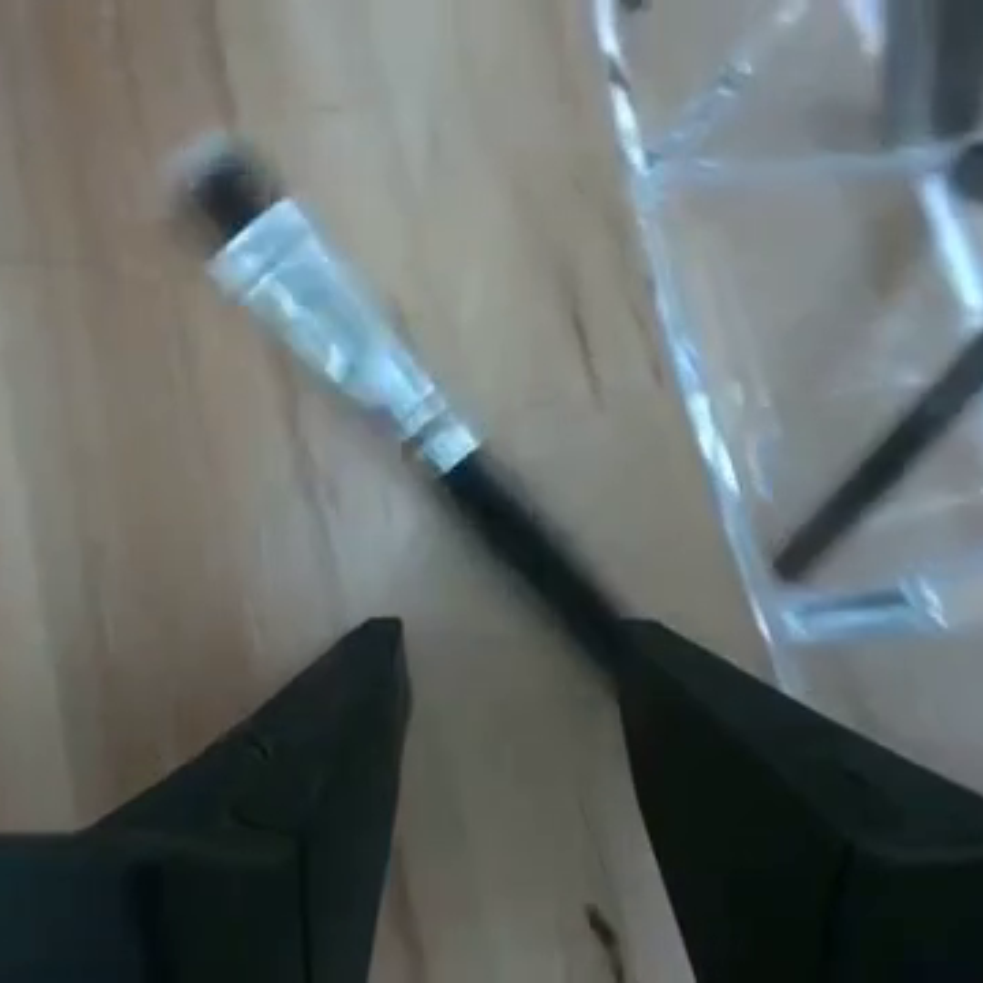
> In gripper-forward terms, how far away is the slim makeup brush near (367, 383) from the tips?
Estimated 2.2 cm.
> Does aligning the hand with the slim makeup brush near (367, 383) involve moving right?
No.
